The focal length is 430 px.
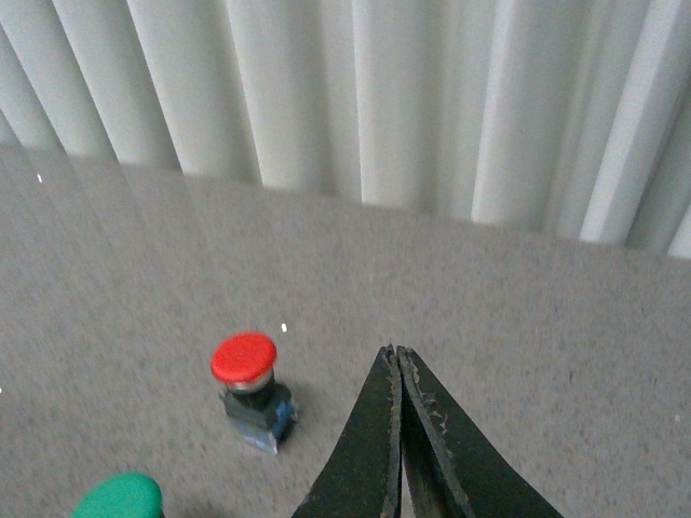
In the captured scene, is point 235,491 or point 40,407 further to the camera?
point 40,407

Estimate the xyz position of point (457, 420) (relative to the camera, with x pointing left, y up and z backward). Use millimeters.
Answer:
(-19, -26, -72)

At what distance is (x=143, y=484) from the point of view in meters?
0.192

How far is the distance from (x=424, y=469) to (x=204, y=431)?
0.872 feet

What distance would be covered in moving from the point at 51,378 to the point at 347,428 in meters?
0.375

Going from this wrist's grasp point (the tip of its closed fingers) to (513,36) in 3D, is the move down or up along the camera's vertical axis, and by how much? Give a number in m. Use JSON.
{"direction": "up", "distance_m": 0.230}

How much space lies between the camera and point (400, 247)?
1.544ft

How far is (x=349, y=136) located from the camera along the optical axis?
1.866ft

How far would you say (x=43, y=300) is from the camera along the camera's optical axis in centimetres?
43.7

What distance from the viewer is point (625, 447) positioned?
26.8cm

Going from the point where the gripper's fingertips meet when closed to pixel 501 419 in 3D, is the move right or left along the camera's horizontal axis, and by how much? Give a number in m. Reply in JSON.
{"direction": "right", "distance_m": 0.098}

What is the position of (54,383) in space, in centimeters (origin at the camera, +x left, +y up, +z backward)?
(23.6, -9.7, -34.4)

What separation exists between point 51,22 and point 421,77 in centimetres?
54.5

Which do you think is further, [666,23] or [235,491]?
[666,23]

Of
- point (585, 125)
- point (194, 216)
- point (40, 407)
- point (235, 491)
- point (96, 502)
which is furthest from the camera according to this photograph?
point (194, 216)

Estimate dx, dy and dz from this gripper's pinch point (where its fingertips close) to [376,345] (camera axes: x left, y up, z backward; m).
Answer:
(-0.017, -0.045, -0.255)

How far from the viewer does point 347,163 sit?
1.965 ft

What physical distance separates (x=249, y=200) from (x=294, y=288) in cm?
21.5

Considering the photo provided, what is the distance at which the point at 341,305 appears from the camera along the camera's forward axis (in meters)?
0.399

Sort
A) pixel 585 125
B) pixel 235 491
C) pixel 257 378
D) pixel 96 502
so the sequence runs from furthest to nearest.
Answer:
pixel 585 125, pixel 235 491, pixel 257 378, pixel 96 502

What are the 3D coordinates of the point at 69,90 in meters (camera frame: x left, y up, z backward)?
(0.442, 0.279, -0.681)

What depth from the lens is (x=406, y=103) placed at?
0.490 metres

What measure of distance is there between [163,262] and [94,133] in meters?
0.401

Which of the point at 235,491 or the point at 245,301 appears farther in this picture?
the point at 245,301

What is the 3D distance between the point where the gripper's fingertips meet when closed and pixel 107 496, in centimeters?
16.1

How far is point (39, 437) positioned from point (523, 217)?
0.508 m

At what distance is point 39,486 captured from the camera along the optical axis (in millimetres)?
275
